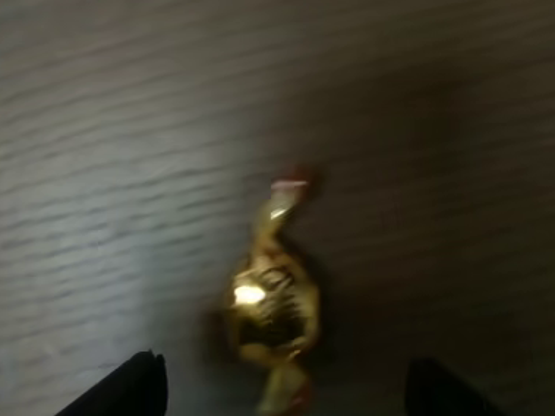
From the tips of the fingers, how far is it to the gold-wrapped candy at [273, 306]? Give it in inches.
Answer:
Estimated at 0.5 in.
